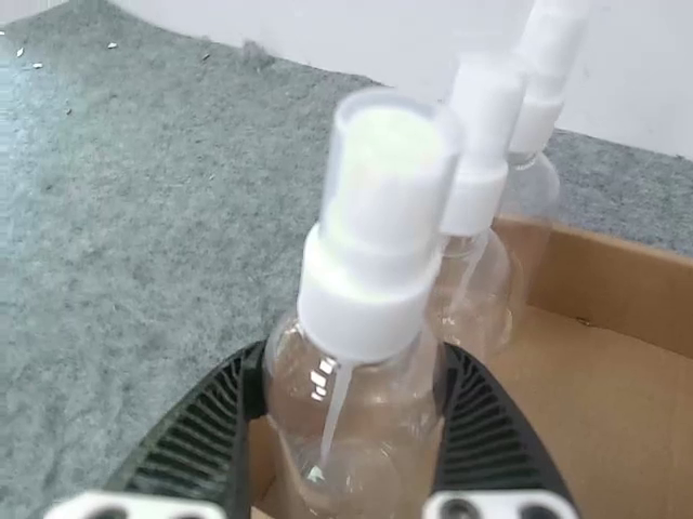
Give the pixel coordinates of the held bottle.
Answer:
(364, 313)

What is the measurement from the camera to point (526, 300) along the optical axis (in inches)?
9.12

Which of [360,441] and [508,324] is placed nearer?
[360,441]

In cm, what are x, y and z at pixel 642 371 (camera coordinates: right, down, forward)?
(12.5, 4.9, 21.5)

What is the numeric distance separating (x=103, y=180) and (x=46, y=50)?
9.18 inches

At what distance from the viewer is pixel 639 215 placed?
0.28 meters

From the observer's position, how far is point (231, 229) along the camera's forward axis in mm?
288

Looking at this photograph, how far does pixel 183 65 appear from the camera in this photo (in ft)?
1.39

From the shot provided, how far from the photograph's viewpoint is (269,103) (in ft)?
1.24

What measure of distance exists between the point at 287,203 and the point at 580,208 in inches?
6.94

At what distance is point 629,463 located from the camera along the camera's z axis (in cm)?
19.1

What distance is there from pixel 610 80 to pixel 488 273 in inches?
9.09

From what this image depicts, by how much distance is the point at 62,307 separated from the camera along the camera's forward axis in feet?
0.84

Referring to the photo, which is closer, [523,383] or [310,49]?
[523,383]

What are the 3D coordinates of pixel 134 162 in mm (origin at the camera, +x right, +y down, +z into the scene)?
(-152, -67, 336)

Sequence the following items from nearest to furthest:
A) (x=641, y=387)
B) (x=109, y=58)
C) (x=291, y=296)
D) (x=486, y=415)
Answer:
(x=486, y=415) → (x=641, y=387) → (x=291, y=296) → (x=109, y=58)

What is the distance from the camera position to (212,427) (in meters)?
0.09

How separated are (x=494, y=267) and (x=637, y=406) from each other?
0.11 metres
